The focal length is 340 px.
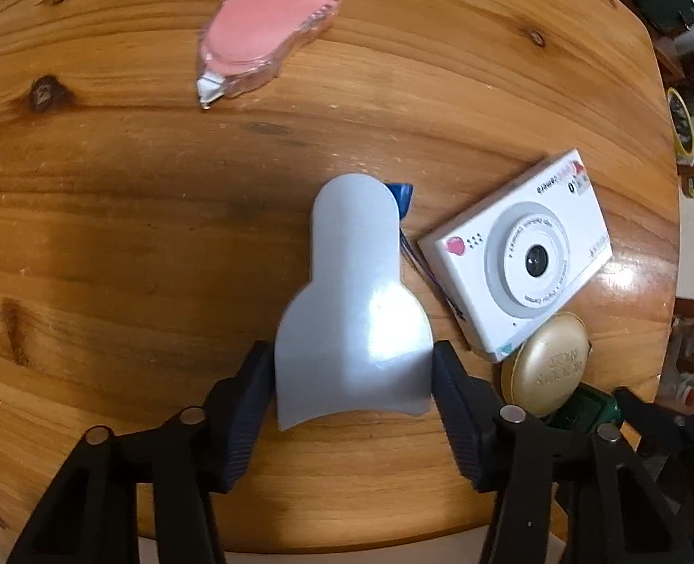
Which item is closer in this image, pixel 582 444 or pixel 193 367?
pixel 582 444

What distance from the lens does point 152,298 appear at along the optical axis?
0.11 meters

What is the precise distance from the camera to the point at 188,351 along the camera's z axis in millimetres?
118

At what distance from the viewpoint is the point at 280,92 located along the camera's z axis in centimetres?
11.4

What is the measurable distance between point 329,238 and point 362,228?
1.1cm

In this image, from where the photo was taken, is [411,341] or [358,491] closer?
[411,341]

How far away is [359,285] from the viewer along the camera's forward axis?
10.7 centimetres

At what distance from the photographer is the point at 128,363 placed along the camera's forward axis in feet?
0.37

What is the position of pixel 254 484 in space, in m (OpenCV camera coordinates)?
(-0.041, 0.090, 0.129)

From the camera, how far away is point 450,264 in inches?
4.47

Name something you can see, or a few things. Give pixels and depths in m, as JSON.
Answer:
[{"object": "pink tape dispenser", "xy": [268, 23], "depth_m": 0.096}, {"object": "round wooden table", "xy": [98, 223], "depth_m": 0.106}, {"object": "grey-white dispenser", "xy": [354, 312], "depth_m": 0.107}]

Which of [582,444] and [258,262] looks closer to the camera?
[582,444]

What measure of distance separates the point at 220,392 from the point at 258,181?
0.240ft

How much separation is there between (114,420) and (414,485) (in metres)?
0.14

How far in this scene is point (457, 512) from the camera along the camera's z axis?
15.2cm

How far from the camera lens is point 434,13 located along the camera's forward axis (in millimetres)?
121

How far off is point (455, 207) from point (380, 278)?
50mm

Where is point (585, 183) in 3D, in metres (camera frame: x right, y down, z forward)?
(0.107, -0.042, 0.122)
